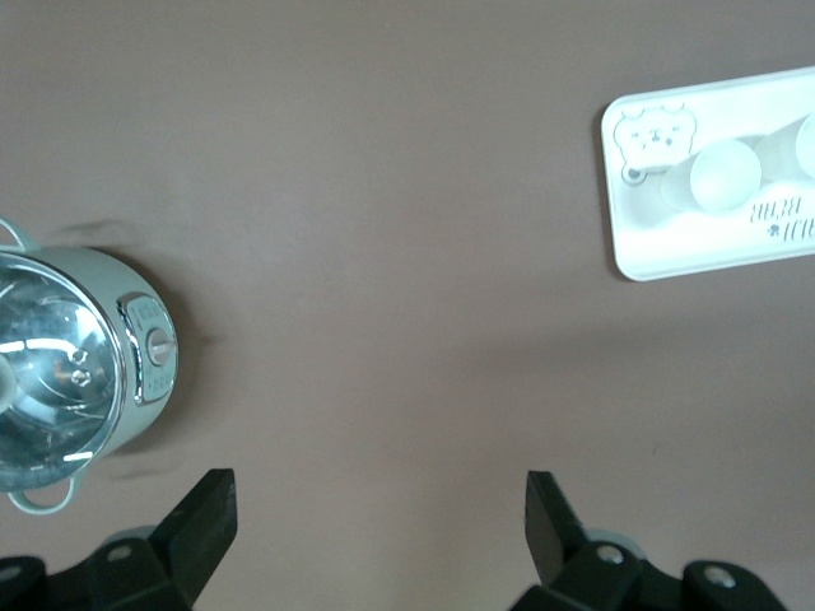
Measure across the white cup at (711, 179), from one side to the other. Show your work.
Actual size: about 7.0 cm
Edge pixels: (696, 154), (729, 210)
Size in pixels = sqrt((729 - 696)^2 + (210 - 154)^2) = 65 px
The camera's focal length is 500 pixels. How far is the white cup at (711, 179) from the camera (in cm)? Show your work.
Depth = focal length * actual size / size in pixels = 500 * 7.0 / 65 = 53.8 cm
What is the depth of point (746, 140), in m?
0.60
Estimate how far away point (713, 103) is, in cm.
59.4
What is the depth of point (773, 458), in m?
0.65
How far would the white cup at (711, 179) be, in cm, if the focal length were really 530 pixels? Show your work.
Depth = focal length * actual size / size in pixels = 530 * 7.0 / 65 = 57.1 cm
